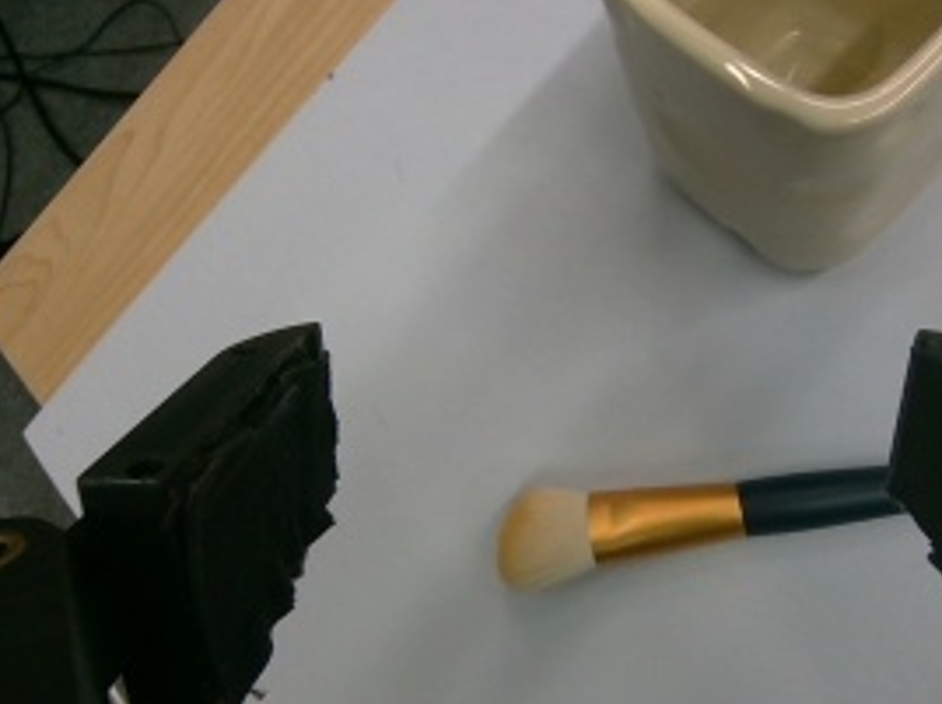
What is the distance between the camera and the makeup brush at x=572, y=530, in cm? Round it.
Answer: about 23 centimetres
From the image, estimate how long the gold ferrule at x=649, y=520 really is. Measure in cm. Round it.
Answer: about 5 centimetres
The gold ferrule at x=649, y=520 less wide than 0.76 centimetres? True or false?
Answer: false
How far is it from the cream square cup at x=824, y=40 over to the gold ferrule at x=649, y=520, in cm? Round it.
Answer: about 17 centimetres
